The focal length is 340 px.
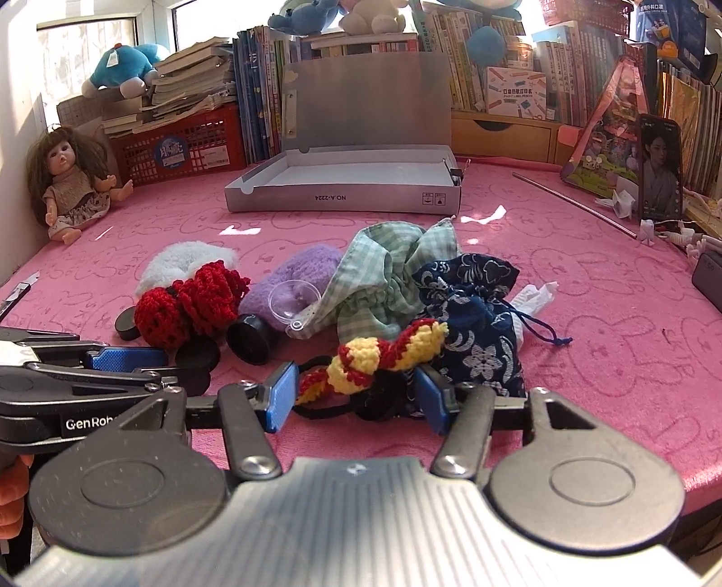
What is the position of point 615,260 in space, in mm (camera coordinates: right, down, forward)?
(274, -29, 280)

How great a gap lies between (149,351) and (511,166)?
605mm

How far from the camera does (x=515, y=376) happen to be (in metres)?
0.148

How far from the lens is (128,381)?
0.414ft

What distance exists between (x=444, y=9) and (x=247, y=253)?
60.1 centimetres

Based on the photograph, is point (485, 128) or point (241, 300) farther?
point (485, 128)

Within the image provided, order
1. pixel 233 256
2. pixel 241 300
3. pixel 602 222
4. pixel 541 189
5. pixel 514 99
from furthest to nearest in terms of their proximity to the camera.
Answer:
1. pixel 514 99
2. pixel 541 189
3. pixel 602 222
4. pixel 233 256
5. pixel 241 300

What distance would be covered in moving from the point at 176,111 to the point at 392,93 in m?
0.437

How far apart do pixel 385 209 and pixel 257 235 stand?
0.148 m

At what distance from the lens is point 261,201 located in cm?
40.4

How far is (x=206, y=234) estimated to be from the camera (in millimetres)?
379

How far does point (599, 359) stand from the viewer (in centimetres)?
18.5

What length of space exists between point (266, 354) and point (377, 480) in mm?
163

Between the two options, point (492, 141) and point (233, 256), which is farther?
point (492, 141)

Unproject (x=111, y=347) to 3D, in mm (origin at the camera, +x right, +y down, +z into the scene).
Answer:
(-152, 37, 164)

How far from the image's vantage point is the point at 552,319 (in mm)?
223

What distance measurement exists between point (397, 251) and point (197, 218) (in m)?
0.339

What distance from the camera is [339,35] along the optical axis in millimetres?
513

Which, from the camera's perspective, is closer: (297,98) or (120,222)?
(120,222)

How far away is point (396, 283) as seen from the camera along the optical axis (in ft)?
0.667

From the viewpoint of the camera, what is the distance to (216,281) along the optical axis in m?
0.212

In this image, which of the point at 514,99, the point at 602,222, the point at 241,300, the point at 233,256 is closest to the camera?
the point at 241,300

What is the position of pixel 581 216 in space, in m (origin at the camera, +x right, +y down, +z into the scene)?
(0.296, -0.095, 0.366)
